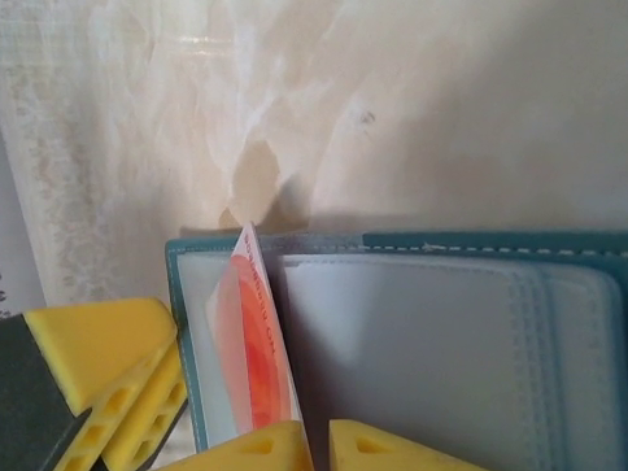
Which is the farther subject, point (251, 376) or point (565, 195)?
point (251, 376)

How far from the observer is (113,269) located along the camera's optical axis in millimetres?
274

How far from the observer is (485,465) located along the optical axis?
0.074 metres

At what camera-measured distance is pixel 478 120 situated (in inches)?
2.92

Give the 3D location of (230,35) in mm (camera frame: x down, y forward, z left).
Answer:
(-49, 127, 21)

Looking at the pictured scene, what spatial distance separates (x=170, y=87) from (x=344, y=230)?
9.2 cm

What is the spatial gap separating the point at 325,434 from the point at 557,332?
6.0 centimetres

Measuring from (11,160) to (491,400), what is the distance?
0.644 meters

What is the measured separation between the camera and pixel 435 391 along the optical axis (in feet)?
0.263

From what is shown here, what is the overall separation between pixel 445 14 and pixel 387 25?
1.2 centimetres

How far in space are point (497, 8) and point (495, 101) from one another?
12 mm

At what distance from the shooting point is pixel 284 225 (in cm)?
12.3

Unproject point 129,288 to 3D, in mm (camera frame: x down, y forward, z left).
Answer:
(27, 254, 92)

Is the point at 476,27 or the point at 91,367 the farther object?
the point at 91,367

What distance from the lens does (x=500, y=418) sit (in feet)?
0.232

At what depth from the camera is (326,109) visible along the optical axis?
4.01 inches

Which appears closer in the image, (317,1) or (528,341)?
(528,341)

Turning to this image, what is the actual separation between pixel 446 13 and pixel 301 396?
80mm

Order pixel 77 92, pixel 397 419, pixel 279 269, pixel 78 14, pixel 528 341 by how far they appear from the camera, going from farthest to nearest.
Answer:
pixel 77 92 > pixel 78 14 > pixel 279 269 > pixel 397 419 > pixel 528 341

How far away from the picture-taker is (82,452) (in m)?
0.145

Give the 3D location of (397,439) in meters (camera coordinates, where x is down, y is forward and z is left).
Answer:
(0.032, 0.079, -0.013)

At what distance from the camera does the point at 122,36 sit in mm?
192

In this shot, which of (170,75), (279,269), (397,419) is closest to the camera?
(397,419)
